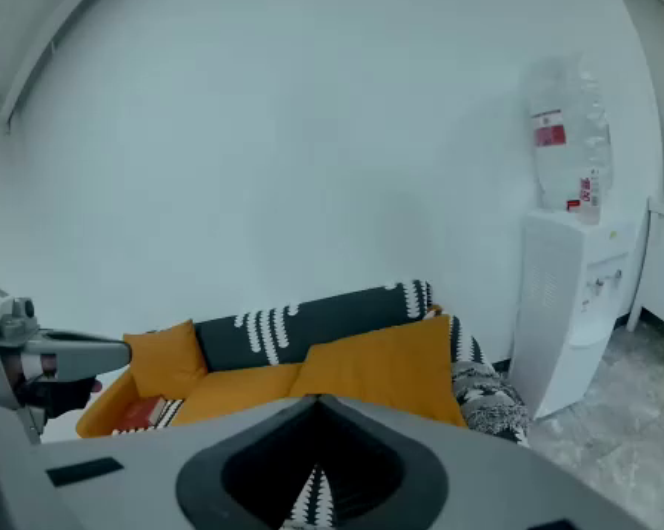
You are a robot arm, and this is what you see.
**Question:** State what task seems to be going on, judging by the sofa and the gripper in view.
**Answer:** possibly tidying pillows on a sofa

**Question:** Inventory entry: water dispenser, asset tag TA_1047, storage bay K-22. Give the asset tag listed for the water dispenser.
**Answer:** The asset tag for the water dispenser is TA_1047.

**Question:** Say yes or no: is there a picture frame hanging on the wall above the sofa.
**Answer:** no

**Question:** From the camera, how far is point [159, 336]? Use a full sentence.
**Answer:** Point [159, 336] lies at roughly 87.4 cm from the camera.

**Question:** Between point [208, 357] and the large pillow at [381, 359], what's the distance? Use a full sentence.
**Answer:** The actual distance between point [208, 357] and the large pillow at [381, 359] is close to 84.0 cm.

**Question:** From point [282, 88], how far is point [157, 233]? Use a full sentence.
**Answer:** Going straight from point [282, 88] to point [157, 233] covers 82.5 cm.

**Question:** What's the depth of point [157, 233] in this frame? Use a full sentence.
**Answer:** Looking through the camera, point [157, 233] is about 88.1 cm away.

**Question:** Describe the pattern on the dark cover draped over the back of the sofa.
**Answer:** white feather-like or leaf-like stripes

